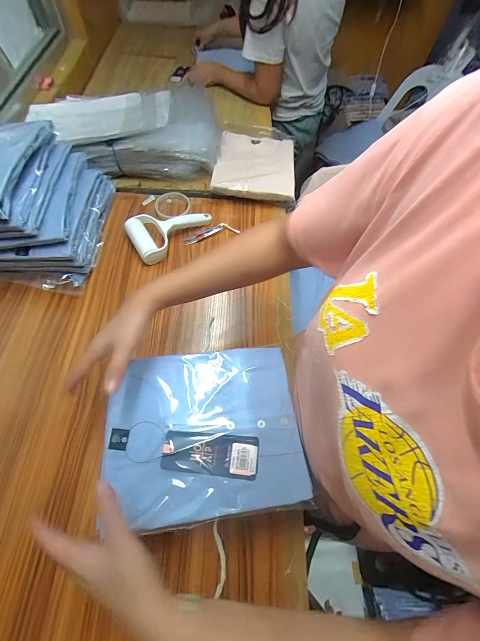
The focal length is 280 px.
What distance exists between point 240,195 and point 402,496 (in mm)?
680

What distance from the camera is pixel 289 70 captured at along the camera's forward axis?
2.907 feet

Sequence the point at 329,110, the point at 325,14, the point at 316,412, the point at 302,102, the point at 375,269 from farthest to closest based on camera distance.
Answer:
the point at 329,110
the point at 302,102
the point at 325,14
the point at 316,412
the point at 375,269

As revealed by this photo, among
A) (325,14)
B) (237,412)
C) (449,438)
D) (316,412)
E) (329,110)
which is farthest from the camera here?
(329,110)

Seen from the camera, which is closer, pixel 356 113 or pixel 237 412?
pixel 237 412

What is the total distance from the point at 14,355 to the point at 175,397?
0.34 metres

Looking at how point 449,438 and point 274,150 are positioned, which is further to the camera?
point 274,150

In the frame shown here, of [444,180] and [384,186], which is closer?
[444,180]

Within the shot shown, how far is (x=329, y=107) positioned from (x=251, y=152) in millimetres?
1409

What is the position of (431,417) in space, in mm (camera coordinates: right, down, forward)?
(119, 60, 176)

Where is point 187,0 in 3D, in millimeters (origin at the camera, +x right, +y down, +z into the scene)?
(-236, -1446, 1279)

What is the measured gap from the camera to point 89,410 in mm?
473

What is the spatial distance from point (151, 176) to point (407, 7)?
2.06m

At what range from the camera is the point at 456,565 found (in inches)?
6.28

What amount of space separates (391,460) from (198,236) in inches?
22.82

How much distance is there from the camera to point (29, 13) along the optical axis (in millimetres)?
822

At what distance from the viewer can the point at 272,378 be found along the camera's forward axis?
16.15 inches

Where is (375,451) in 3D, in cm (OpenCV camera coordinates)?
(9.6, 9.3, 20.0)

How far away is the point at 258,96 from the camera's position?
0.94m

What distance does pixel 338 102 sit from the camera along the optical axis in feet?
5.90

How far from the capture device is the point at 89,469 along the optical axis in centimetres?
43.9

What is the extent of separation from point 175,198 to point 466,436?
728 millimetres

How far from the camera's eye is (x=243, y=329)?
1.870ft
